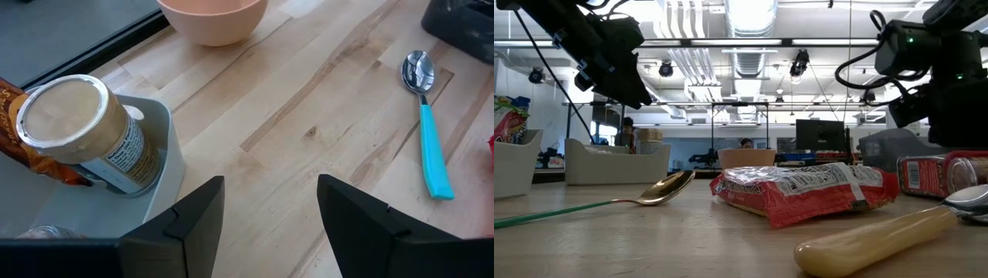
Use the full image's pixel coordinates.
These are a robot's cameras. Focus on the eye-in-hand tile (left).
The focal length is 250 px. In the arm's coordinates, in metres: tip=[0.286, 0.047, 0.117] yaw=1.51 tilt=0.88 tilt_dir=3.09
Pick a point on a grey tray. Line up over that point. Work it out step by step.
Grey tray: at (166, 166)
Spot straight below the gripper: (263, 237)
Error right in the picture ≈ -0.078 m
Error up in the picture ≈ 0.044 m
Picture right, in the arm's axes = (cos(yaw), sin(yaw)) = (cos(1.51), sin(1.51)) = (0.061, 0.998)
Picture up, in the arm's axes = (-sin(yaw), cos(yaw)) = (-0.998, 0.061)
Move = error right * picture right + error up * picture up = -0.078 * (0.061, 0.998) + 0.044 * (-0.998, 0.061) = (-0.049, -0.075) m
Goal = tip + move = (0.286, 0.047) + (-0.049, -0.075) = (0.237, -0.028) m
Distance to move = sqrt((-0.049)^2 + (-0.075)^2) = 0.090 m
Lined up to begin with (within 0.02 m)? 0.090 >= 0.02, so no
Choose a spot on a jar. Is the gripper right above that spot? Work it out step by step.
Jar: at (85, 132)
Spot straight below the gripper: (263, 237)
Error right in the picture ≈ -0.110 m
Error up in the picture ≈ 0.041 m
Picture right, in the arm's axes = (cos(yaw), sin(yaw)) = (cos(1.51), sin(1.51)) = (0.061, 0.998)
Picture up, in the arm's axes = (-sin(yaw), cos(yaw)) = (-0.998, 0.061)
Move = error right * picture right + error up * picture up = -0.110 * (0.061, 0.998) + 0.041 * (-0.998, 0.061) = (-0.048, -0.107) m
Goal = tip + move = (0.286, 0.047) + (-0.048, -0.107) = (0.238, -0.060) m
Distance to move = sqrt((-0.048)^2 + (-0.107)^2) = 0.117 m
Lined up (within 0.02 m)? 0.117 >= 0.02, so no
